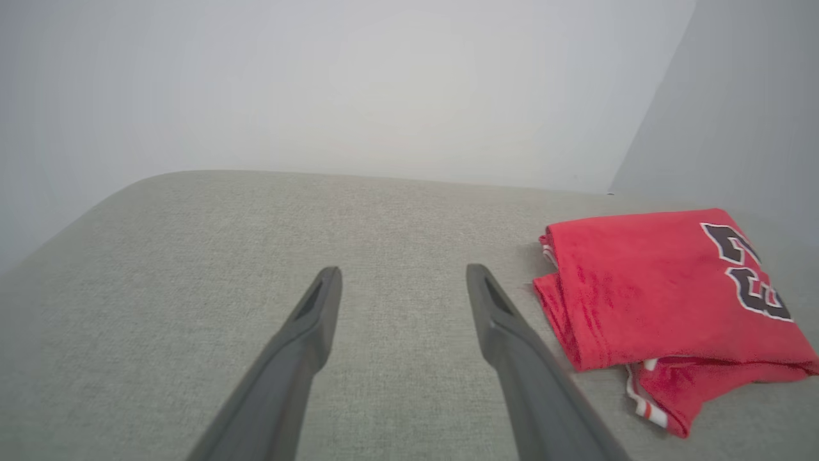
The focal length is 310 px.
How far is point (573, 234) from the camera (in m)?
0.282
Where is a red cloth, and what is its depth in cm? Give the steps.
Pixel: (658, 292)
Opposite edges: (622, 216), (713, 397)
Apparent size = √((713 − 622)² + (397 − 216)²) = 203 px
True size ≈ 15.5 cm
Distance = focal length × true size ÷ apparent size = 310 × 15.5 ÷ 203 = 23.7 cm
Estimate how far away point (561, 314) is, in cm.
24.8
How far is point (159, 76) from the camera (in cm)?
56.6
